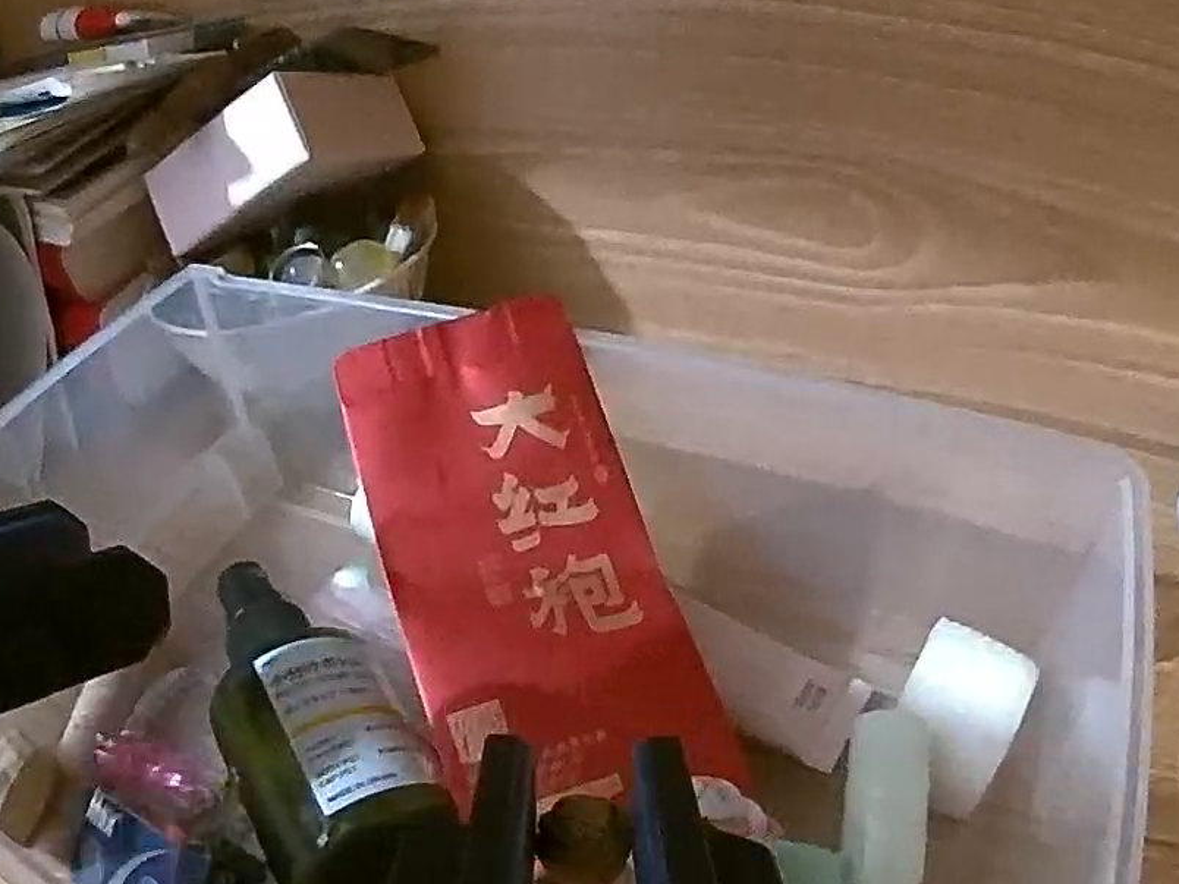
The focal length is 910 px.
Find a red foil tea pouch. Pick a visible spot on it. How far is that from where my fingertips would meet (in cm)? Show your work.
Where the fingertips would meet: at (578, 790), depth ≈ 12.9 cm
Red foil tea pouch: at (527, 537), depth ≈ 18.6 cm
Ahead = object depth - fingertip depth = 18.6 - 12.9 = 5.7 cm
Right of the fingertips ≈ -1.0 cm
Down from the fingertips ≈ -3.7 cm
Total distance = sqrt(ahead^2 + right^2 + down^2) = sqrt(5.7^2 + (-1.0)^2 + (-3.7)^2) = 6.9 cm
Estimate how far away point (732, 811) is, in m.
0.153
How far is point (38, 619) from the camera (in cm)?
11.3
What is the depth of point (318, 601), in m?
0.250
